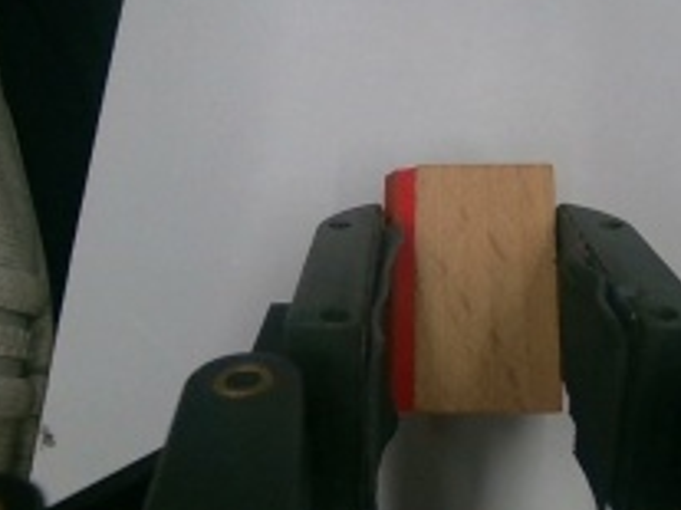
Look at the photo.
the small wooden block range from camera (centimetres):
8.5
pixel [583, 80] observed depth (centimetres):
12.6
